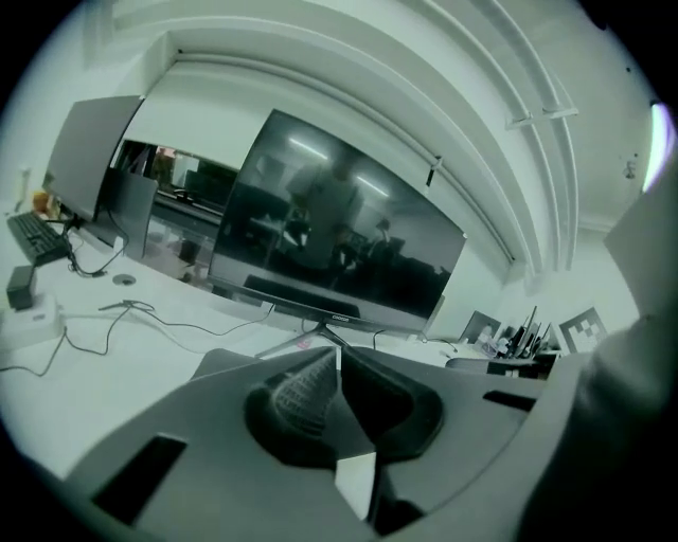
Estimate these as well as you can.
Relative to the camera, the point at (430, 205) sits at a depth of 37.4 centimetres.
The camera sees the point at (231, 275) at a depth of 28.8 centimetres.
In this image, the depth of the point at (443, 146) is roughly 70.8 centimetres.
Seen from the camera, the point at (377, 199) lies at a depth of 32.9 centimetres.
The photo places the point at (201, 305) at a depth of 33.9 centimetres.
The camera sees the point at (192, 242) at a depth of 62.6 centimetres.
